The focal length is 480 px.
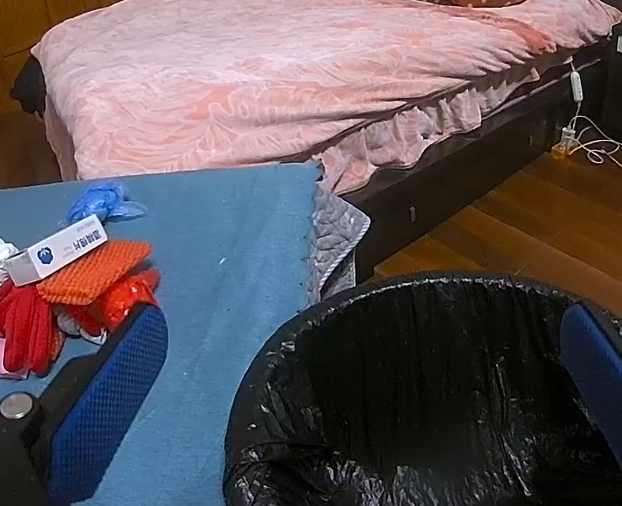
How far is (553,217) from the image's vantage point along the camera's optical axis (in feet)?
4.24

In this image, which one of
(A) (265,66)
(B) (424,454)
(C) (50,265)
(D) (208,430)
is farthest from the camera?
(A) (265,66)

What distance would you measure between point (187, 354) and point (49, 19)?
3.15m

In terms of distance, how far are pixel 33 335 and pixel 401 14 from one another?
1347 millimetres

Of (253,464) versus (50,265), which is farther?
(50,265)

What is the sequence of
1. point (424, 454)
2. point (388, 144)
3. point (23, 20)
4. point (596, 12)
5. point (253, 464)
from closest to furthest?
point (253, 464)
point (424, 454)
point (388, 144)
point (596, 12)
point (23, 20)

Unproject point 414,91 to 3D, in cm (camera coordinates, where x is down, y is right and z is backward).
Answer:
(-37.3, 23.8, -104.4)

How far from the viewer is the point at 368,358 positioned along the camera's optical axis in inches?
17.18

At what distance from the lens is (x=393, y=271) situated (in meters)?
1.21

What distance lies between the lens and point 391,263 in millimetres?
1233

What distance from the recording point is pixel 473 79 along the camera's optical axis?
114.0 cm

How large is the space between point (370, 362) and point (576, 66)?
5.017 ft

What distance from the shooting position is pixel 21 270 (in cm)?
40.2

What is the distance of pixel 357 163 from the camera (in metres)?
1.05

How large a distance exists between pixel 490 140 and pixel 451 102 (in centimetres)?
21.9

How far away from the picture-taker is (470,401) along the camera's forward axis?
443mm

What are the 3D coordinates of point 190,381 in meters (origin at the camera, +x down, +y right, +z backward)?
(0.113, -0.105, -0.396)

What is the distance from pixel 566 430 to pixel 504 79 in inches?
44.78

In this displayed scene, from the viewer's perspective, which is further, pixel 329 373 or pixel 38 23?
pixel 38 23

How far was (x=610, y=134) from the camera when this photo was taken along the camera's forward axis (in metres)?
1.58

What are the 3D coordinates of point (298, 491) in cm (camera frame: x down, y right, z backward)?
(18.6, -1.4, -33.9)

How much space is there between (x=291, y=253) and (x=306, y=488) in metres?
0.26

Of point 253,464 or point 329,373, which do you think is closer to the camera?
point 253,464
